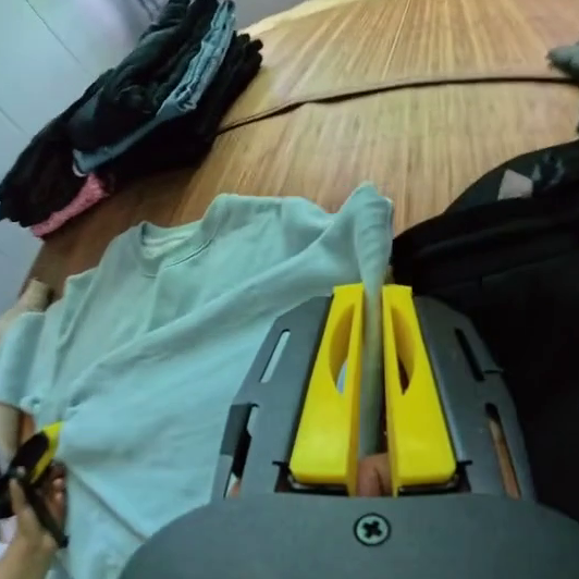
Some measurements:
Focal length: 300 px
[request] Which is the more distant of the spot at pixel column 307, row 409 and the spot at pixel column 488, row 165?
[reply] The spot at pixel column 488, row 165
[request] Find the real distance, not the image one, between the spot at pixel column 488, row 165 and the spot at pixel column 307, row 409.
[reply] 227 millimeters
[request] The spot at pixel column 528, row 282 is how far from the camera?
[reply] 121 millimeters
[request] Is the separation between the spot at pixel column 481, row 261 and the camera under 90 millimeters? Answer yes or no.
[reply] No
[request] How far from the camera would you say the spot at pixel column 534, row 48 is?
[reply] 221 millimeters
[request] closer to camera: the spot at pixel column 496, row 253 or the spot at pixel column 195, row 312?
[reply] The spot at pixel column 496, row 253
